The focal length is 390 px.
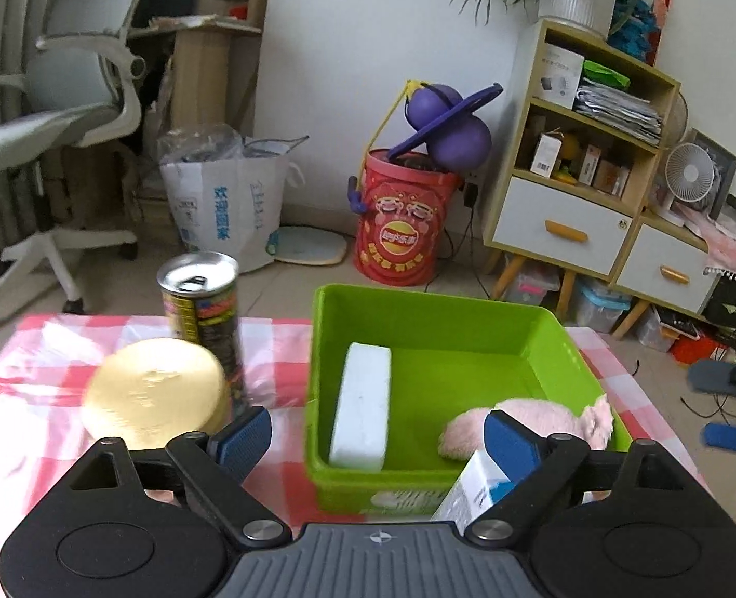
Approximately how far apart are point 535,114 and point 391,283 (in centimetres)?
62.6

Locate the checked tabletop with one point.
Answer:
(27, 381)

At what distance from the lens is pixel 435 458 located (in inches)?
11.49

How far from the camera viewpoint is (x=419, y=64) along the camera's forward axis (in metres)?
0.99

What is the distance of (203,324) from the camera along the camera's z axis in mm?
231

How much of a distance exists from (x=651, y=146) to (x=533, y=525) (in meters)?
1.04

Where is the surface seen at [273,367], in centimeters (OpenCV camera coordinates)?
(-8.8, 6.3, 35.0)

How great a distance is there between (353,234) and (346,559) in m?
1.29

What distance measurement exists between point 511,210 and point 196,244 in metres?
0.83

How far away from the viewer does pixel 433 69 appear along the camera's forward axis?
0.99 metres

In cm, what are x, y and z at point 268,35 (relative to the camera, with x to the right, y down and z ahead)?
(-32.4, -85.4, 101.6)

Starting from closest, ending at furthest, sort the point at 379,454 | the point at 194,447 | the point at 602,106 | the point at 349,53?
1. the point at 194,447
2. the point at 379,454
3. the point at 602,106
4. the point at 349,53

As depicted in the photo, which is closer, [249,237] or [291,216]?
[249,237]

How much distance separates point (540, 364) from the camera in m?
0.39

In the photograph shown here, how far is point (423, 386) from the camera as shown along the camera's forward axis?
36.1 centimetres

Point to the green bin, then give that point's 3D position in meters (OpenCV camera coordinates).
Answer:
(558, 333), at (0.196, 0.034, 0.366)

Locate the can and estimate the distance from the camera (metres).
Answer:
(201, 300), 0.224 metres

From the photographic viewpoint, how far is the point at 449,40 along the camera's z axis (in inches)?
36.56

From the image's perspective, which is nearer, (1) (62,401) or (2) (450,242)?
(1) (62,401)

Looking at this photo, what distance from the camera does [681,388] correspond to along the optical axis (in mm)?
908
